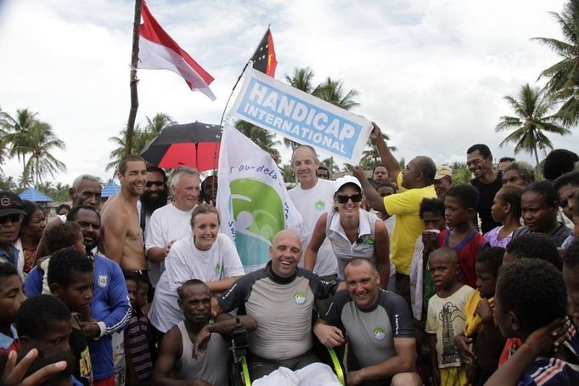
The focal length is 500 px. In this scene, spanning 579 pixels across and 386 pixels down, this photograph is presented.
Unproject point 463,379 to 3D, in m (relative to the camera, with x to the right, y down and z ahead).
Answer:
(1.28, 1.38, 3.71)

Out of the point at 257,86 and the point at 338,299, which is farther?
the point at 257,86

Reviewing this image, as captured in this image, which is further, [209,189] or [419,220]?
[209,189]

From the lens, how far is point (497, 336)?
3264 mm

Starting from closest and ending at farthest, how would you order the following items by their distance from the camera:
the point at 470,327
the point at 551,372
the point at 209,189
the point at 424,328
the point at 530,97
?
the point at 551,372 → the point at 470,327 → the point at 424,328 → the point at 209,189 → the point at 530,97

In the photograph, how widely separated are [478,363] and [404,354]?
0.50 meters

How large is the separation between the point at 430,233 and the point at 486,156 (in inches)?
78.5

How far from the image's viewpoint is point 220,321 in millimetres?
3736

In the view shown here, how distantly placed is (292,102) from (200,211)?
1.43 metres

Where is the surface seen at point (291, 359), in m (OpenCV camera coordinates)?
(0.02, 1.26, 3.81)

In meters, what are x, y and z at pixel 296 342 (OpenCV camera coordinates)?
(0.06, 1.15, 3.88)

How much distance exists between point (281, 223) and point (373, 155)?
4790 cm

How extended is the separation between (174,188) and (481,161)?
347 centimetres

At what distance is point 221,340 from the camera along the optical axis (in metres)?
3.99

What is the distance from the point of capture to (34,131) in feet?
153

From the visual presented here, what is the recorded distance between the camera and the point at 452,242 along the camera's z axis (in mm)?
4215

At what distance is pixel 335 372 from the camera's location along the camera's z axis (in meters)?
3.69

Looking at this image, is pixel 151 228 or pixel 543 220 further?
pixel 151 228

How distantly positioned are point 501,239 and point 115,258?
3222 mm

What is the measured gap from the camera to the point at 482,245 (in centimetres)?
407

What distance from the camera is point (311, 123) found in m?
4.84

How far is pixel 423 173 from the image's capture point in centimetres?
478

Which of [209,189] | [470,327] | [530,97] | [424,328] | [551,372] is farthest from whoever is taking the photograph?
[530,97]
